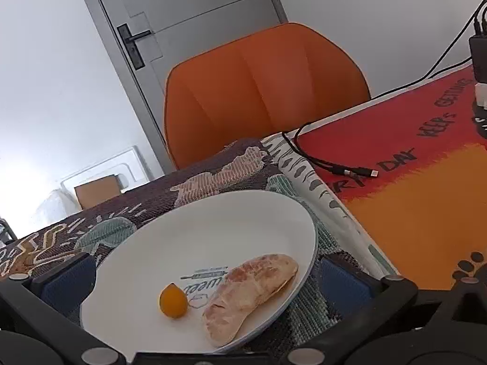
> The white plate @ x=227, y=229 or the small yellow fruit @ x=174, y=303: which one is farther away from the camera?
the white plate
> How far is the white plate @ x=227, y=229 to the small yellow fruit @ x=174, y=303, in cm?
Best guess: 9.7 centimeters.
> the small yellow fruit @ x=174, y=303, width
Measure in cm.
2.6 centimeters, roughly.
